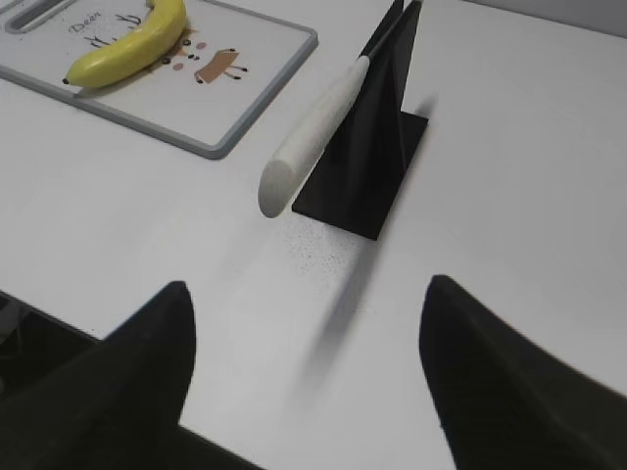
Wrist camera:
What is the forward (approach-axis) distance from the jaw tips to the stand at [366, 147], in mm? No need to be exact.
The approach depth from the fingertips to the stand at [366, 147] is about 261 millimeters.
What is the forward (approach-axis) distance from the jaw tips to the board at [255, 98], in mm? No need to be exact.
The approach depth from the fingertips to the board at [255, 98] is about 400 millimeters.
What lateral correction lines the TCP up with the stand at [366, 147], in mm? No need to be exact.
In the left-right direction, the stand at [366, 147] is displaced from the claw by 48 millimeters to the right.
How far to the side of the end effector does the board at [255, 98] lie, in mm? No need to be exact.
The TCP must translate sideways to align with the board at [255, 98], by 49 millimeters to the left.
